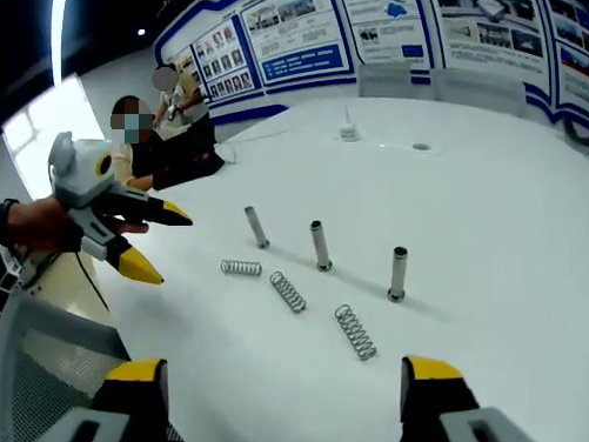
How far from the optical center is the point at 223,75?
2.921 m

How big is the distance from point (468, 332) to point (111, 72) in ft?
16.705

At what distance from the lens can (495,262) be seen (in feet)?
0.661

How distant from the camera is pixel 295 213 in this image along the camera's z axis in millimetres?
362

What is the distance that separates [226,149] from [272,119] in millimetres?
320

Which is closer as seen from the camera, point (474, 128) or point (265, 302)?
point (265, 302)

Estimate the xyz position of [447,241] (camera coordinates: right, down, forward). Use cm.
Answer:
(17.7, 2.0, 24.7)

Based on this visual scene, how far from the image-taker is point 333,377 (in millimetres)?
163

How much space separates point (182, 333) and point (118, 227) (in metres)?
0.151

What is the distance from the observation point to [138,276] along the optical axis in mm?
189

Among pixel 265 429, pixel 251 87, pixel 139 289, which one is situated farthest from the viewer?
pixel 251 87

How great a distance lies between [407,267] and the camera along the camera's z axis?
23.4cm

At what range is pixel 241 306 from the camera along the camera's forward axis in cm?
24.5

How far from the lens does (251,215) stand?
0.288 metres

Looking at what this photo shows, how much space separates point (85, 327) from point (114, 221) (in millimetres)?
147

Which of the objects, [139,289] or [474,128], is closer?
[139,289]

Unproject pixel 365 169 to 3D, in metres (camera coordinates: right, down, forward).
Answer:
(0.125, -0.093, 0.423)

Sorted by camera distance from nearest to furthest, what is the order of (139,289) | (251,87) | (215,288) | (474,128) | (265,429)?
(265,429)
(215,288)
(139,289)
(474,128)
(251,87)

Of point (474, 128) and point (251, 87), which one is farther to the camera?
point (251, 87)

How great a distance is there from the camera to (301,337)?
0.658 feet

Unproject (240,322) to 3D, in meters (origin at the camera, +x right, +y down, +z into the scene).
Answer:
(-0.054, 0.101, 0.227)

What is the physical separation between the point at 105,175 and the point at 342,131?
478mm

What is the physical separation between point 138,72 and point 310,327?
5.104 meters
